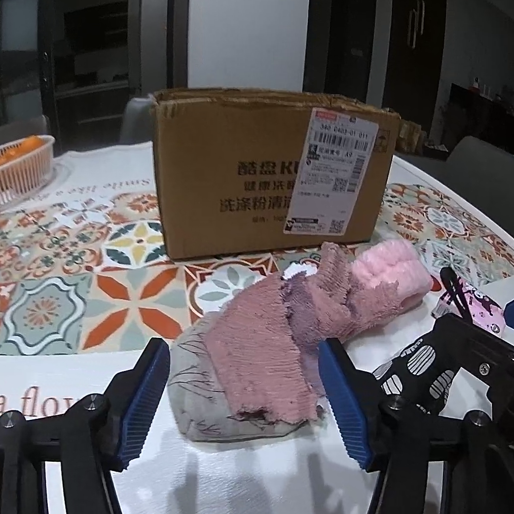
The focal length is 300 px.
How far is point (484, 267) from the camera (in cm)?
31.6
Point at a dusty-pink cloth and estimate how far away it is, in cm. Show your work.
Location: (253, 354)
Edges: (215, 369), (296, 345)
Apparent size = √((296 − 215)² + (369 − 345)²) = 84 px
True size ≈ 5.1 cm
Distance from the camera = focal length × true size / apparent size = 300 × 5.1 / 84 = 18.2 cm
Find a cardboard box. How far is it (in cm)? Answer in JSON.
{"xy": [229, 149], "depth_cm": 23.5}
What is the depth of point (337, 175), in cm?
27.2
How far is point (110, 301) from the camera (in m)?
0.248
